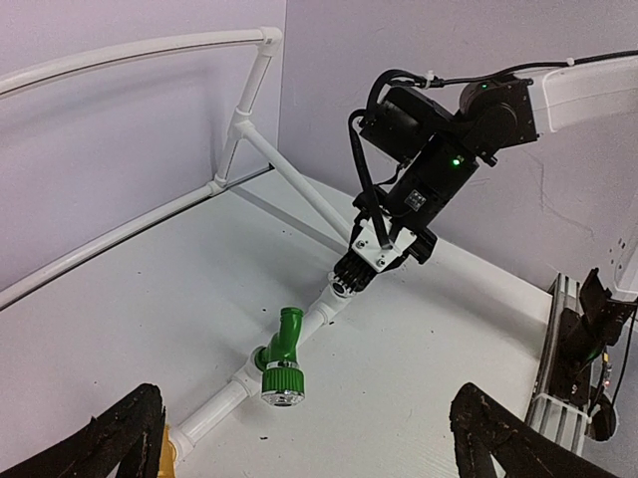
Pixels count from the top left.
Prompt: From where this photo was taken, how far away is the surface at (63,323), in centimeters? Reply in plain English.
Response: The surface at (63,323) sits 40.9 centimeters from the camera.

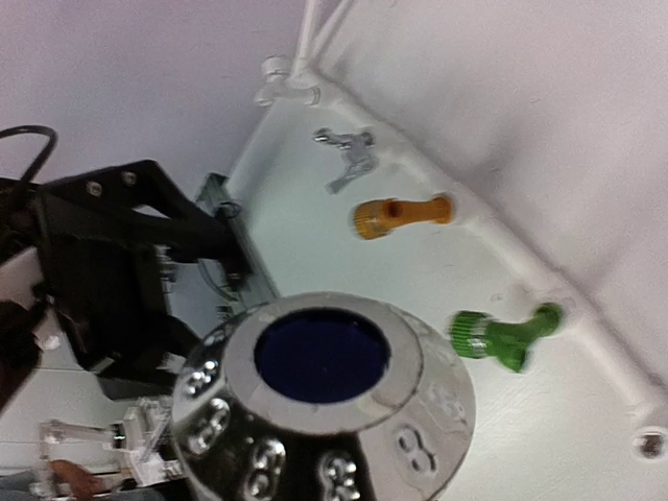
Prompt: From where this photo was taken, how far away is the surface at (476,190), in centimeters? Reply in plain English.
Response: The surface at (476,190) sits 38.3 centimeters from the camera.

